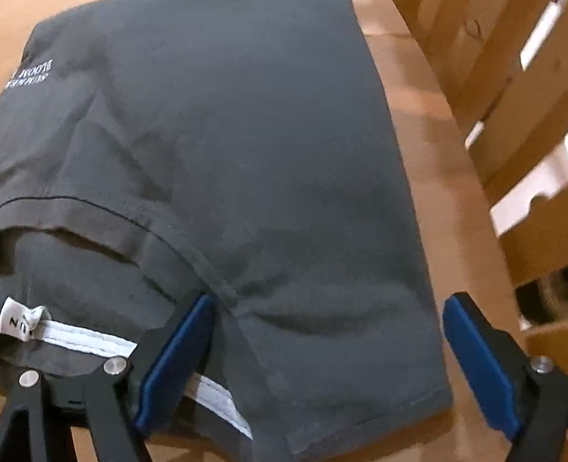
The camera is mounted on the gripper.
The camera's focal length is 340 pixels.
<question>Pixel (113, 330) — depth, in mm? Leave out the unit.</question>
<answer>120</answer>
<question>Of pixel (107, 371) and pixel (448, 279), which is a longer way from the camera?</question>
<answer>pixel (448, 279)</answer>
<question>please estimate depth for pixel (424, 446)
In mm, please. Leave out the unit.</question>
<answer>124</answer>
<question>dist pixel (113, 330) to pixel (448, 279), in mm? Leave out the unit.</question>
<answer>152</answer>
<question>Give the 3D distance separating pixel (107, 371) and pixel (424, 446). In mm, please. Leave out the unit.</question>
<answer>134</answer>
